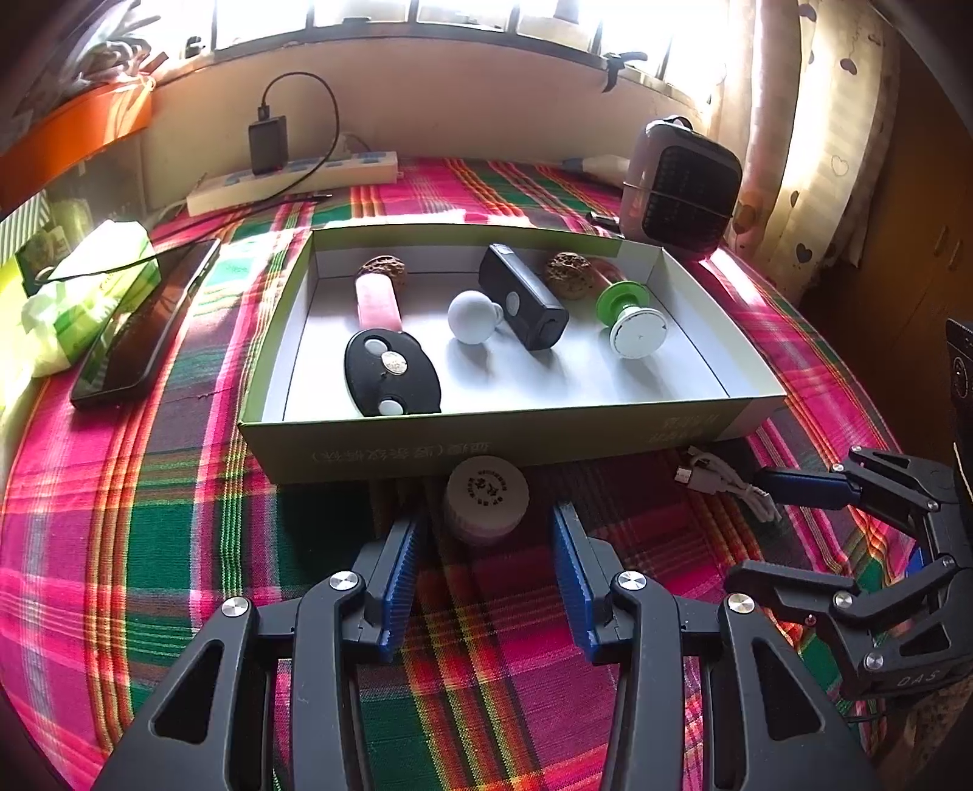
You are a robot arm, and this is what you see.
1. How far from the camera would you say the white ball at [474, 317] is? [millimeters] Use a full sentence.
Measured from the camera, the white ball at [474, 317] is 170 millimeters away.
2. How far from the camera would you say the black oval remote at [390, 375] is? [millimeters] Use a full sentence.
Measured from the camera, the black oval remote at [390, 375] is 137 millimeters away.
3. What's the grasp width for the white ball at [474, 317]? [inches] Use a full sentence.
The physical width of the white ball at [474, 317] comes out to 0.9 inches.
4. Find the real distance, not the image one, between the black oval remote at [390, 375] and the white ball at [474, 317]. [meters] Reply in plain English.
Straight-line distance, the black oval remote at [390, 375] to the white ball at [474, 317]: 0.054 meters.
